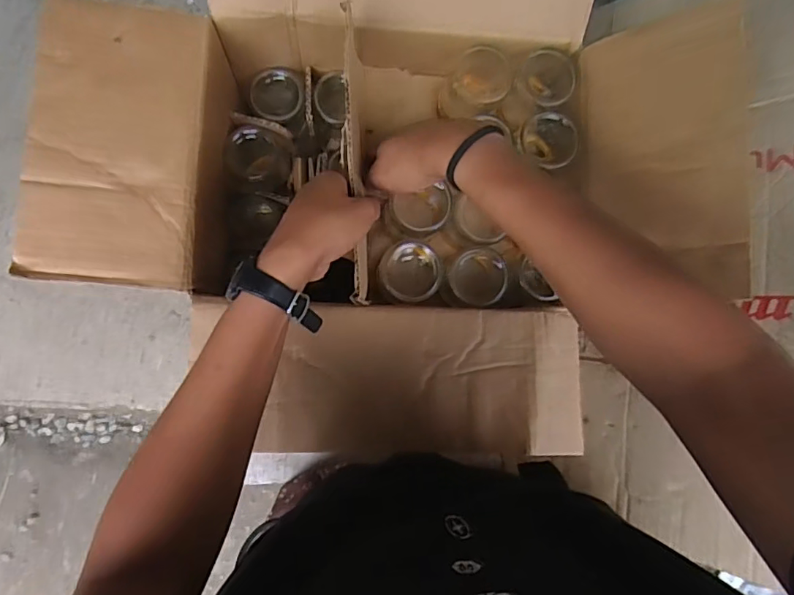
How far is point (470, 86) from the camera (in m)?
0.492
